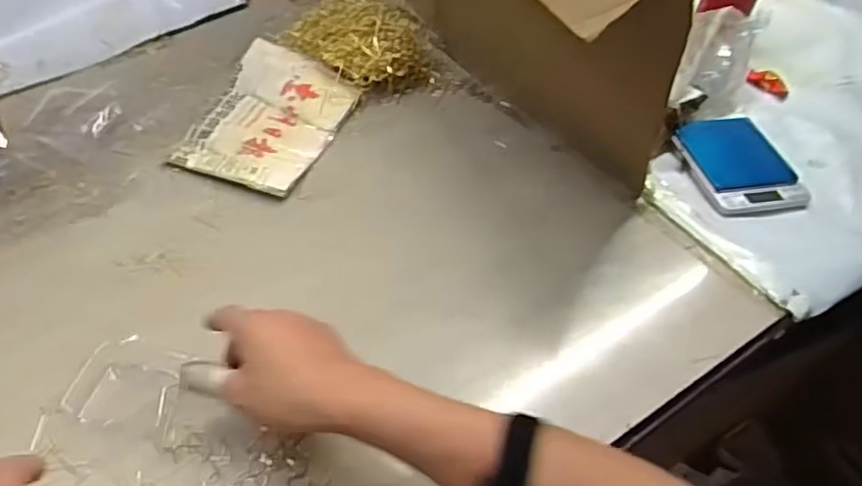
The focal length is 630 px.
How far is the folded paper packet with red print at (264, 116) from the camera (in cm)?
67.0
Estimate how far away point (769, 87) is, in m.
0.804
